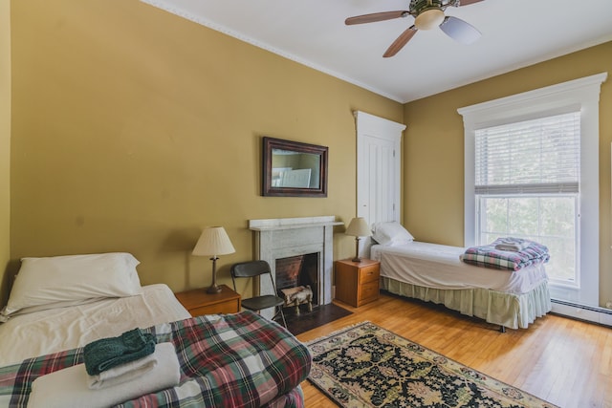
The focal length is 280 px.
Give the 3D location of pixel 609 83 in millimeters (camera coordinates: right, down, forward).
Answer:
(3239, -1285, 2959)

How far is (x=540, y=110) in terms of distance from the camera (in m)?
3.38

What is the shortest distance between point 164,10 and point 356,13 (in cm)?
171

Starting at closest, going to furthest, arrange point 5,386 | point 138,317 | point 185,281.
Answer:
point 5,386 < point 138,317 < point 185,281

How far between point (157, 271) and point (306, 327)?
159 cm

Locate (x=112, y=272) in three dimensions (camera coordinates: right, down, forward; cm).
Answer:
(-137, 49, 196)

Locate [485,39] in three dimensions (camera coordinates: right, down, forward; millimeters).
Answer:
(1910, -1752, 2955)

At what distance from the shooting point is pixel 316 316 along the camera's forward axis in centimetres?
324

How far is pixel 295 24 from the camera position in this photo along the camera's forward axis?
2.72 metres

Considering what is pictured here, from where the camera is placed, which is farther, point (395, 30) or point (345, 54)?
point (345, 54)

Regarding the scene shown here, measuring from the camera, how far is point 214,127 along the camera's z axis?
275 centimetres

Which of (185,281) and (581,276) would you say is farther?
(581,276)

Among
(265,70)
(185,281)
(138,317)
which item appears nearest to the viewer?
(138,317)

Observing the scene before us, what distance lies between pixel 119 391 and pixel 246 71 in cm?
289

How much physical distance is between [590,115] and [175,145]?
14.3 ft

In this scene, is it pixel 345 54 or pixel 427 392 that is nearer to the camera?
pixel 427 392

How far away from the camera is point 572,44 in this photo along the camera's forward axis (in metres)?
3.06

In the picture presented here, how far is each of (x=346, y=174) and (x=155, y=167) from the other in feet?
8.02

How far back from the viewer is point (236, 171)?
2.90m

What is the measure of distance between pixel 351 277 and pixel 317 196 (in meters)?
1.14

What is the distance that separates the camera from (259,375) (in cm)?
108

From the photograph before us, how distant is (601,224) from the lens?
9.84ft

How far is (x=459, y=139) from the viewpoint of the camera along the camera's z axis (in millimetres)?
4152
